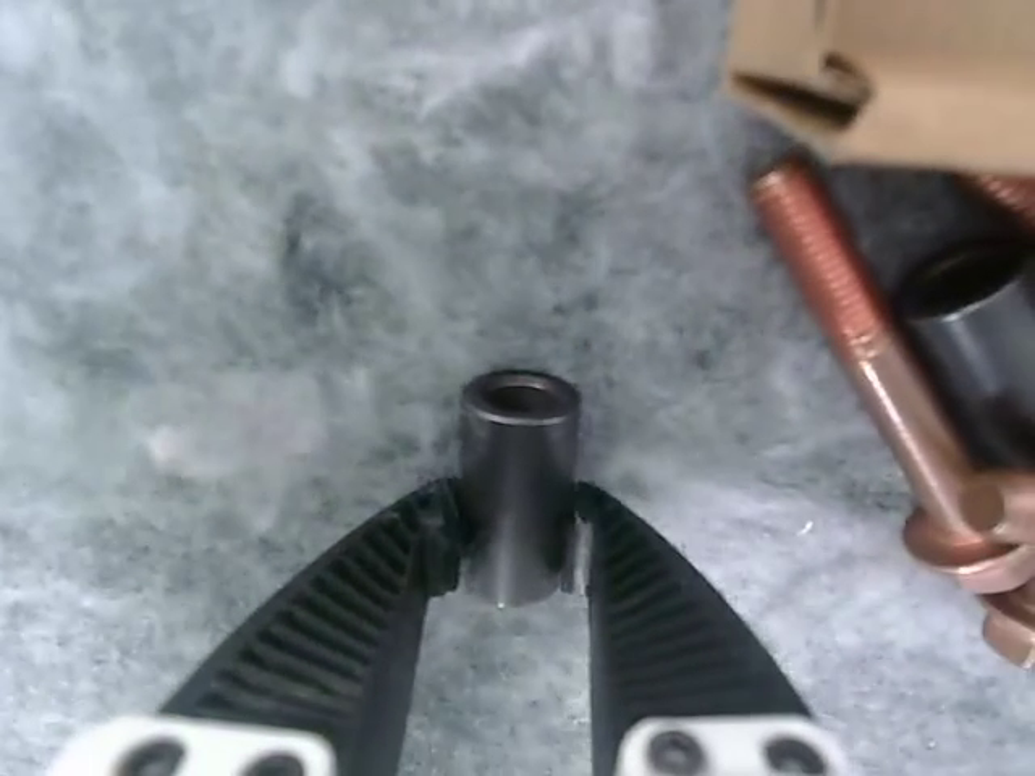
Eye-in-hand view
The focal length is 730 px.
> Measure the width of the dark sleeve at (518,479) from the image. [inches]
Just about 0.7 in.
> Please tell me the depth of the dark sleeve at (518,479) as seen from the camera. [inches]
It's roughly 4.4 in from the lens.
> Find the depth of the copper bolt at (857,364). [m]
The camera is 0.110 m from the copper bolt at (857,364).
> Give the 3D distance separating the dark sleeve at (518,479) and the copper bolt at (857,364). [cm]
It's about 5.4 cm.
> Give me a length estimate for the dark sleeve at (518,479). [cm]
Somewhere around 4.0 cm.
